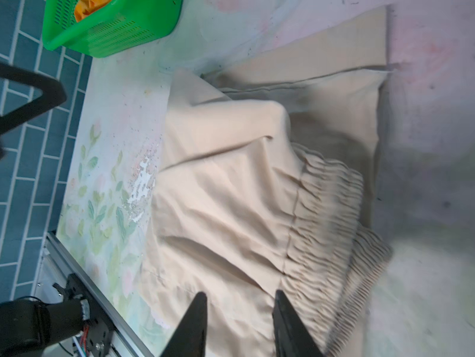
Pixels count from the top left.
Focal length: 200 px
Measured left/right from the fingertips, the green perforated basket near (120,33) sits 0.199m to the left.
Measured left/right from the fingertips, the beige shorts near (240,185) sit 0.005m to the right.
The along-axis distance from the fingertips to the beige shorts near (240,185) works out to 0.097m.
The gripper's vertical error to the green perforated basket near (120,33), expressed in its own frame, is 0.152m up.
